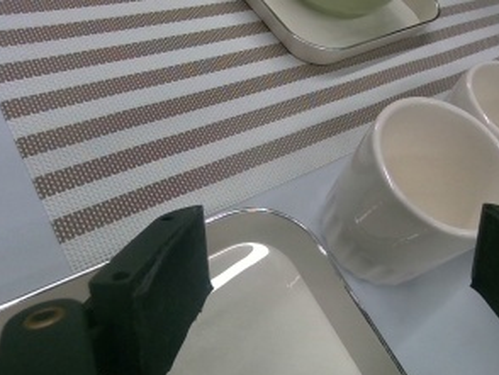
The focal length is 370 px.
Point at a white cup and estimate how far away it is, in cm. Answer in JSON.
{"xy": [428, 168], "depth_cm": 17.6}
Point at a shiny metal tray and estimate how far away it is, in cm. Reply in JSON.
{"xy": [399, 19], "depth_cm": 29.8}
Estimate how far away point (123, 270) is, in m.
0.07
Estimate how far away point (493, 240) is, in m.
0.09
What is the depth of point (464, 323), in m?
0.19
